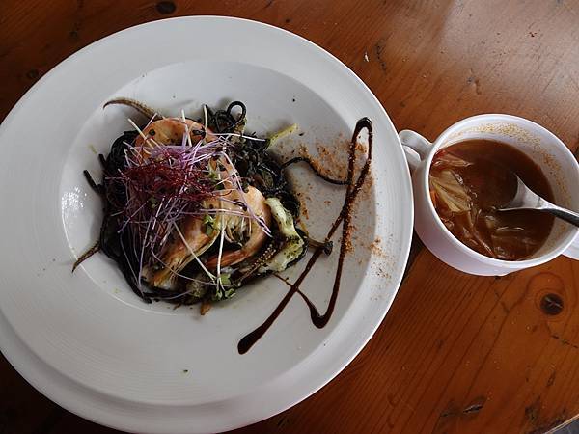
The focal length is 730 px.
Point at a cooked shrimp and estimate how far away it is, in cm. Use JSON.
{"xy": [237, 221], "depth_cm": 48.4}
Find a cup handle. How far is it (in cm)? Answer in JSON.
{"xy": [414, 148], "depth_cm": 48.9}
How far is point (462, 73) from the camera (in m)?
0.549
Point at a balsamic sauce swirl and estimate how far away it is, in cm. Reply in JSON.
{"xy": [318, 251], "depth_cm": 46.6}
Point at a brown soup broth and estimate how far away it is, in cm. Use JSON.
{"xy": [484, 189], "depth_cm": 47.2}
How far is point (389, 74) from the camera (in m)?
0.543
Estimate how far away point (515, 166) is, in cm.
47.9
